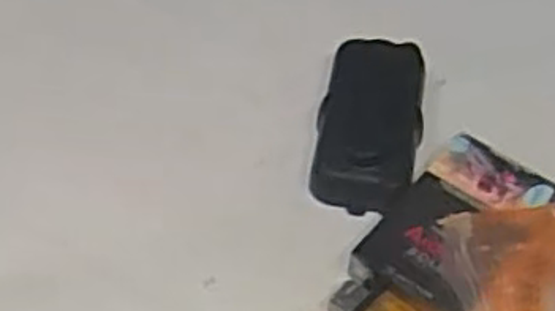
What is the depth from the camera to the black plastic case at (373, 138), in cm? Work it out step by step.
Edges: (381, 39), (357, 215)
Actual size across the line of sight: about 9.2 cm
Size in pixels = sqrt((381 - 357)^2 + (215 - 39)^2) = 178 px
Focal length: about 970 px
Depth = focal length * actual size / size in pixels = 970 * 9.2 / 178 = 50.1 cm
